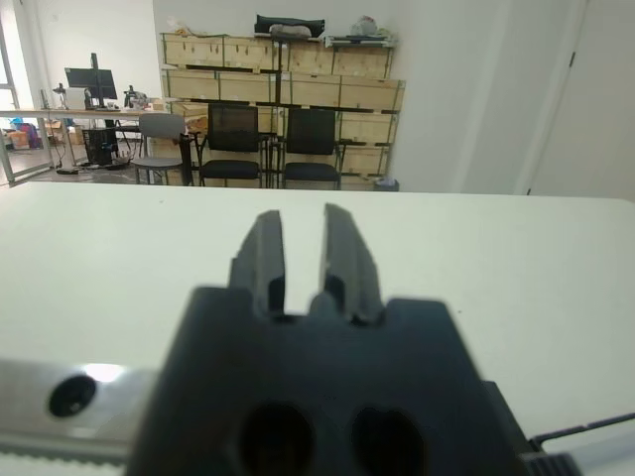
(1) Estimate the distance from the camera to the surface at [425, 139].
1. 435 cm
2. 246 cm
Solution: 2. 246 cm
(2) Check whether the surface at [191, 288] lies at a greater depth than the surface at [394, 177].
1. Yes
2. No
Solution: 2. No
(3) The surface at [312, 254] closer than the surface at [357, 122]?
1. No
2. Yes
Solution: 2. Yes
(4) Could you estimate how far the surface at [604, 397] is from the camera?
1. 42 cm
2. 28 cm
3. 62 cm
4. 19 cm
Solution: 4. 19 cm
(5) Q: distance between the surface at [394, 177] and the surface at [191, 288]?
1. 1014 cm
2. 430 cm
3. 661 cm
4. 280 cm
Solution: 4. 280 cm
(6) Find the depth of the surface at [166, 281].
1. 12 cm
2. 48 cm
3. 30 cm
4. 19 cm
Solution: 3. 30 cm
